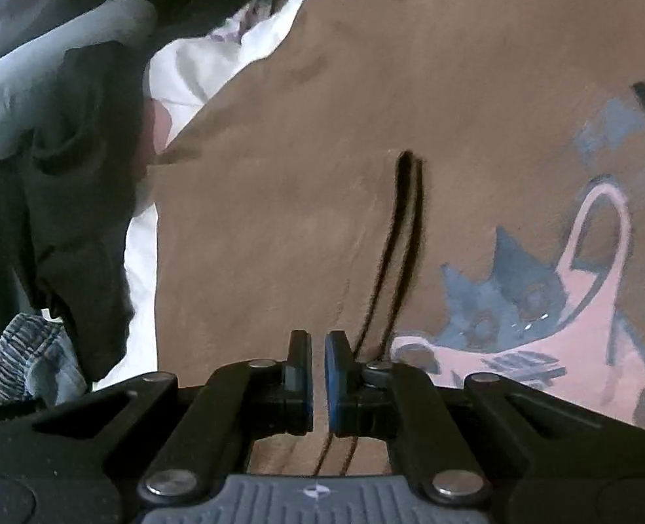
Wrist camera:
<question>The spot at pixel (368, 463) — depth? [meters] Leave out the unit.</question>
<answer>0.159</answer>
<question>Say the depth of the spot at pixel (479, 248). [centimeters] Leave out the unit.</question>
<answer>15.6</answer>
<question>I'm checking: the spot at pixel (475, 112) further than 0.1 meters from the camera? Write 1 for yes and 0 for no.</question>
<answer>1</answer>
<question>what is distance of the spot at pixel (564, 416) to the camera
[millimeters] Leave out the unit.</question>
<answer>72</answer>
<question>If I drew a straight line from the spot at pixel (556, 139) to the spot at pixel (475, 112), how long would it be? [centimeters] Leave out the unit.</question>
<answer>3.6</answer>
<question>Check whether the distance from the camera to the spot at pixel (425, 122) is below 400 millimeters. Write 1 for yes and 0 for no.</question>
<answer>1</answer>
